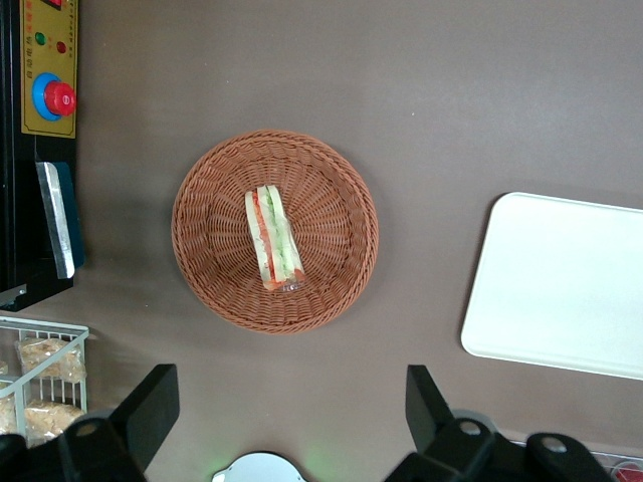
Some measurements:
[request] Is the basket at x=201, y=191 more or less of a hazard to an arm working on the right side of the view than to one on the left?
[reply] less
[request] From the point of view of a person staring straight into this camera, is the basket at x=201, y=191 toward their left or right?
[reply] right
